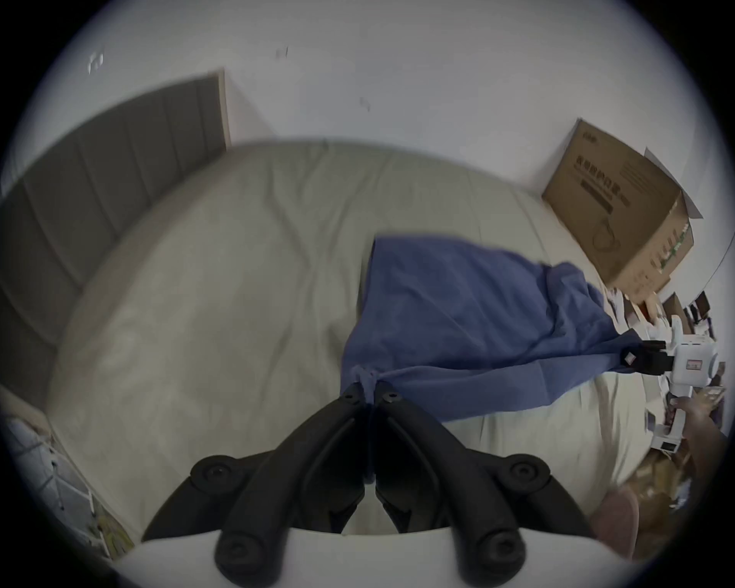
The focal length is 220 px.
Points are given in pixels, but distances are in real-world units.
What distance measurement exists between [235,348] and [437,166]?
2.571 feet

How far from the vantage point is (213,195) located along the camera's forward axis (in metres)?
0.41

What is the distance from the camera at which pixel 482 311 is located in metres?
0.27

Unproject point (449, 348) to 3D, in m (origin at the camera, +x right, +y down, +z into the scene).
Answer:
(0.091, 0.061, 0.227)

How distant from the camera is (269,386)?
198 mm

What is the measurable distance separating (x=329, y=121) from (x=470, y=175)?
57.4 centimetres

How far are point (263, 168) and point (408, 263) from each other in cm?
51.4

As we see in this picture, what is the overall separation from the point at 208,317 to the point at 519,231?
26.84 inches

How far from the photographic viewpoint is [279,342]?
0.23 metres

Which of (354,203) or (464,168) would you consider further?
(464,168)

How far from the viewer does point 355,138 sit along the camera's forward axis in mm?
728

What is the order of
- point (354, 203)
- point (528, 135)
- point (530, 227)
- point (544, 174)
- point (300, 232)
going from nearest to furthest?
point (300, 232)
point (354, 203)
point (530, 227)
point (528, 135)
point (544, 174)

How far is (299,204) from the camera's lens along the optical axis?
1.293 ft

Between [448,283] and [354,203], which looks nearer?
[448,283]

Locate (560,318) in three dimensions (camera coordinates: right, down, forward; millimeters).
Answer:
(317, 41, 266)

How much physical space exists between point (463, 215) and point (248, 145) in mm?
852

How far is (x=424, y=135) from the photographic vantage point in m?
0.70

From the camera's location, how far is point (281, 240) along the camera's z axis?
0.33m

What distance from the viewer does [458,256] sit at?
31.3cm

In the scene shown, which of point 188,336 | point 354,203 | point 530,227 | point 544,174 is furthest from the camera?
point 544,174

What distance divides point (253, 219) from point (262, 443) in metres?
0.36

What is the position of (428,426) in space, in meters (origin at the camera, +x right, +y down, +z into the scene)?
(0.022, 0.047, 0.067)

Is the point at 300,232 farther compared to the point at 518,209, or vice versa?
the point at 518,209
